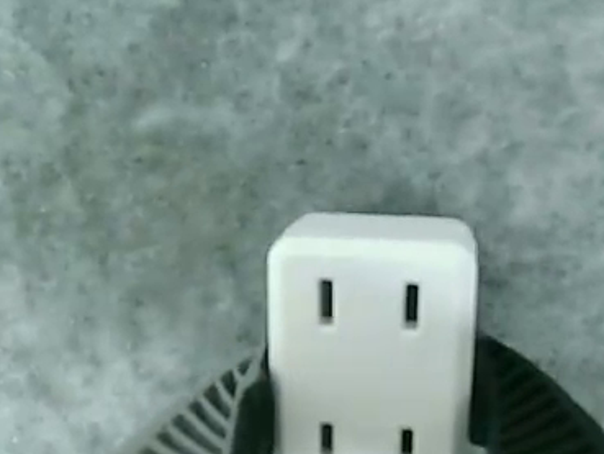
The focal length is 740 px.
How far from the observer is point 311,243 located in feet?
0.346

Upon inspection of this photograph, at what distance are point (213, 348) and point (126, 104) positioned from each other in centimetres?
4.6

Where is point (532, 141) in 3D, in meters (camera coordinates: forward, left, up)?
(0.114, -0.037, 0.014)

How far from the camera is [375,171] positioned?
0.401ft

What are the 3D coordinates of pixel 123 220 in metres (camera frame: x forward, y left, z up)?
(0.137, 0.032, 0.001)

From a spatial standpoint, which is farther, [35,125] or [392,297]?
[35,125]

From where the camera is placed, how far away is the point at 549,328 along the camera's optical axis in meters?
0.119

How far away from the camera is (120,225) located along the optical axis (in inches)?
5.39

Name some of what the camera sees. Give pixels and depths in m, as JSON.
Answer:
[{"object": "white outlet socket", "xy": [370, 335], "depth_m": 0.106}]

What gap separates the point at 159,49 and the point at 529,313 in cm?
7.6

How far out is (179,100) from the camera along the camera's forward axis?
5.08 inches

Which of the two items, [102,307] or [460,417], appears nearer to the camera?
[460,417]

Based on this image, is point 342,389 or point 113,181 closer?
point 342,389

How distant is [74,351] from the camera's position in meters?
0.145

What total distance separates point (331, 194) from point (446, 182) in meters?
0.019

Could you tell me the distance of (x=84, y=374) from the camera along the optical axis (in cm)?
14.6

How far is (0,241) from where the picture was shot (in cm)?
14.5
